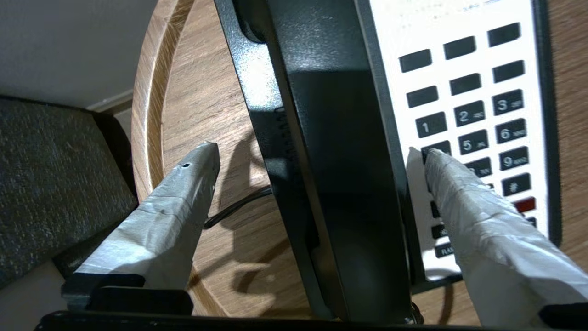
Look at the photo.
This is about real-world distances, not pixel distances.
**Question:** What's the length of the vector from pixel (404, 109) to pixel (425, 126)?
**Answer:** 14 mm

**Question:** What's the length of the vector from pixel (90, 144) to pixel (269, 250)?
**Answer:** 571 mm

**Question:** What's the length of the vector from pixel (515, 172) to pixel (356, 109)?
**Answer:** 108 mm

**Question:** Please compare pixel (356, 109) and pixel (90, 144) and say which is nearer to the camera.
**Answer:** Pixel (356, 109)

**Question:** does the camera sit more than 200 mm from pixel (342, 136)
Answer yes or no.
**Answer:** No

